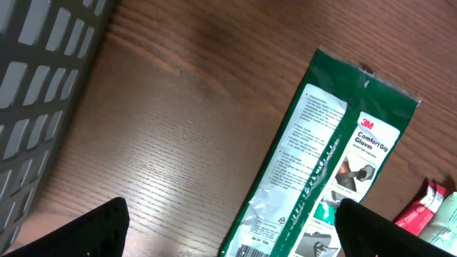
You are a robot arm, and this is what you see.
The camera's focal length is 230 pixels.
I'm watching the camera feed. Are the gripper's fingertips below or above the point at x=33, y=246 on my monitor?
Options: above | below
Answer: above
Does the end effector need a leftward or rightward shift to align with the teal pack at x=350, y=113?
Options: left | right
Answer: right
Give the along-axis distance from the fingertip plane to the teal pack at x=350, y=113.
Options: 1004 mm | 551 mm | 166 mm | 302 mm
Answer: 166 mm
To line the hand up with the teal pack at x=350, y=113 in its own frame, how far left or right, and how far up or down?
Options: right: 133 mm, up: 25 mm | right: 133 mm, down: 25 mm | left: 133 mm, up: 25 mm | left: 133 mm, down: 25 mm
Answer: right: 133 mm, down: 25 mm
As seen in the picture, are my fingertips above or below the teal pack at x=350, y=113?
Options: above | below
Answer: below
